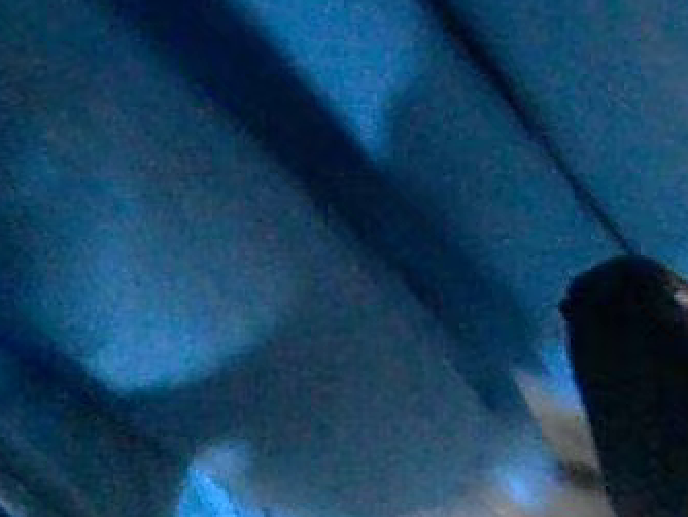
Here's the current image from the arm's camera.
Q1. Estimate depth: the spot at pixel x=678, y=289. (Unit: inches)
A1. 3 in.

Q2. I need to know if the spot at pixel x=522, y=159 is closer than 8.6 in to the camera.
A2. Yes.

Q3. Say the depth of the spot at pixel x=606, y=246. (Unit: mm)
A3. 111 mm.

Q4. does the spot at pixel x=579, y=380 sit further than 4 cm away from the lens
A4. Yes.

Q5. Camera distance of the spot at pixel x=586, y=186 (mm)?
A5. 104 mm.

